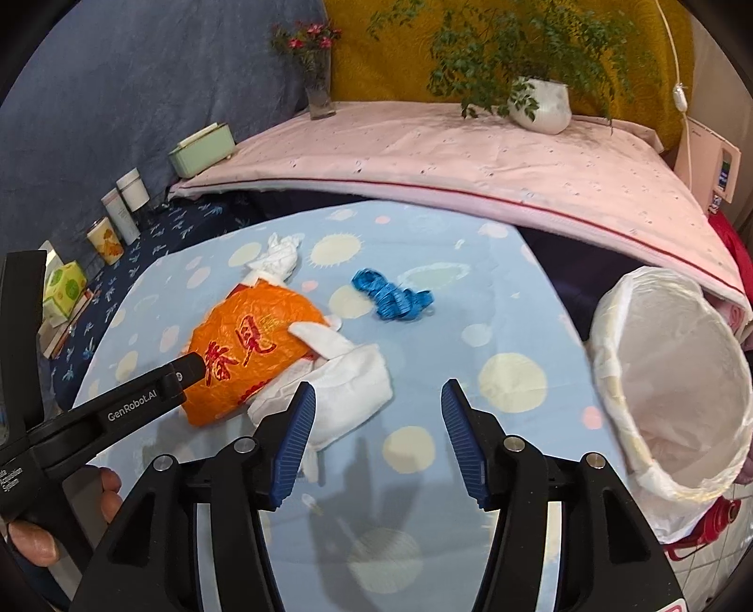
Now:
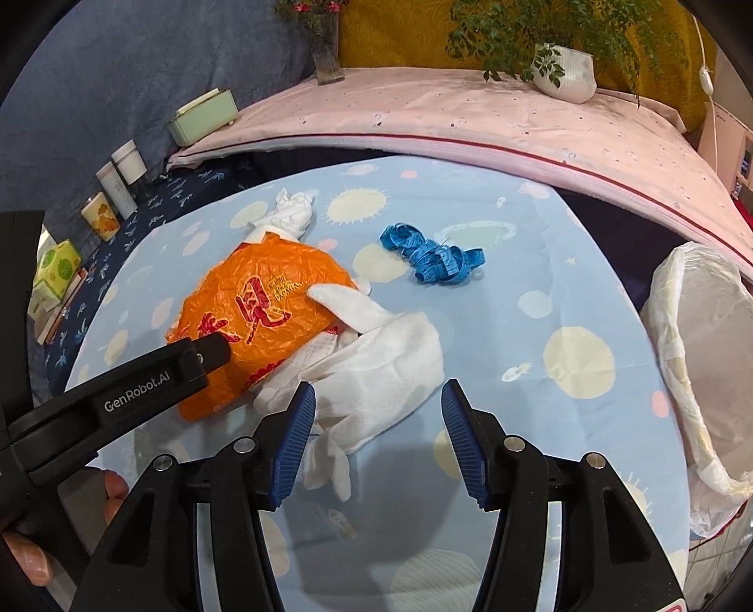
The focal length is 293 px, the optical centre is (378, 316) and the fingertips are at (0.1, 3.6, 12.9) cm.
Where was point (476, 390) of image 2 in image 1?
[422, 404]
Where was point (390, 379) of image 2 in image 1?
[347, 394]
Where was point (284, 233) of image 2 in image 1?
[273, 278]
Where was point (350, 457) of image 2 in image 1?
[319, 453]
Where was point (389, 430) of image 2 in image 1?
[350, 433]
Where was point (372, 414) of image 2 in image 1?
[335, 420]
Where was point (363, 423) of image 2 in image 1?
[328, 427]
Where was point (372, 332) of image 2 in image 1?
[336, 359]
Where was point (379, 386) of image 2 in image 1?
[340, 399]
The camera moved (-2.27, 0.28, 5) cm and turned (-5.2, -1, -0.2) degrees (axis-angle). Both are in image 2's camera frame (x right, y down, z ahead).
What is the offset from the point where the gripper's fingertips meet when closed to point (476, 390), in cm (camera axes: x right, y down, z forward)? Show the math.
Match in image 1: (422, 404)
Lens distortion: too large to triangulate
Depth ≈ 15.4 cm
Right of the camera ≈ 5.5 cm
Down from the camera ≈ 4.1 cm
Offset = (right, down, depth) - fingertips = (5.5, 4.1, 15.4) - (0.1, 3.6, 12.9) = (5.4, 0.5, 2.5) cm
If I closed now, would that point be between the fingertips? no
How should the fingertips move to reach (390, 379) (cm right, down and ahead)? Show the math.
Match in image 1: (347, 394)
Lens distortion: small
Without the rotation = (347, 394) rotated by (5.2, 1, 0.2) degrees = (353, 366)
Disparity in x = 353 - 390 = -37 px
Pixels from centre = 353 - 378 = -25 px
Depth = (focal length · move right - pixels from centre · move ahead) / disparity = (293 · (-2.27) - (-25) · 5) / (-37) = (-665.11 - (-125)) / (-37) = -540.11 / (-37) = 14.6 cm
Right of the camera = (x - centre x) · depth / focal length = (390 - 378) · 14.6 / 293 = 0.6 cm
Down from the camera = (y - centre y) · depth / focal length = (379 - 316) · 14.6 / 293 = 3.1 cm
Offset = (right, down, depth) - fingertips = (0.6, 3.1, 14.6) - (0.1, 3.6, 12.9) = (0.5, -0.5, 1.7) cm
If I closed now, would that point be between the fingertips? no
